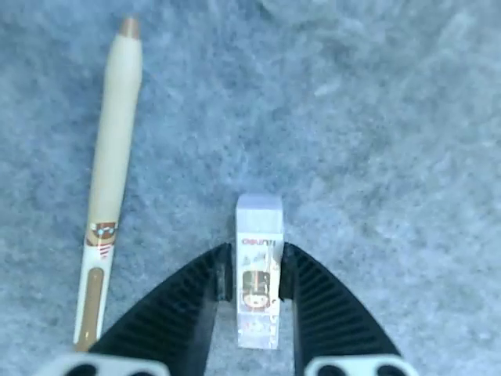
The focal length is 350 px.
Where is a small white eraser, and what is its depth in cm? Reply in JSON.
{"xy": [258, 222], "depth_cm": 11.6}
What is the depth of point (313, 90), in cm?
11.9
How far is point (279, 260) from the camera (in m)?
0.120
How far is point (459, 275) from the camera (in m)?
0.142
